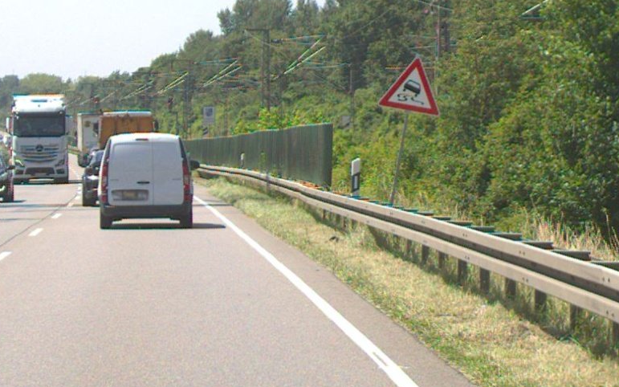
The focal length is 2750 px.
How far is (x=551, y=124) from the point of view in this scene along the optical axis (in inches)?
1725

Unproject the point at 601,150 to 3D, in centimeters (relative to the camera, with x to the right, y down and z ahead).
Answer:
(415, -61, 3928)

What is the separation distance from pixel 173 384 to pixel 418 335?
4390mm

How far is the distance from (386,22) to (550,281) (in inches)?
675

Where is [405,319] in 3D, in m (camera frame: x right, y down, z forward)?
(0.80, 1.04, 22.82)

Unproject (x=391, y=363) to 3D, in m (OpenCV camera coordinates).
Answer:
(0.54, 1.12, 18.38)

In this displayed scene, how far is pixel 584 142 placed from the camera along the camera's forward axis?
39037 mm

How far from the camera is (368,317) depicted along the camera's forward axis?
23.2m

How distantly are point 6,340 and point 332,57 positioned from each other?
54.7ft

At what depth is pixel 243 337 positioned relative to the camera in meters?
20.9

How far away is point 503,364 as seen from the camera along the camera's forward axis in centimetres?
1753

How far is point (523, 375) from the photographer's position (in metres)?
17.3

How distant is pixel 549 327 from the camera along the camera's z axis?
20725mm

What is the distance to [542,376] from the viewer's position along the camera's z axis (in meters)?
17.2

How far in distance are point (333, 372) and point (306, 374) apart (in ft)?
0.93

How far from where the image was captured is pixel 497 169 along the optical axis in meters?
43.6
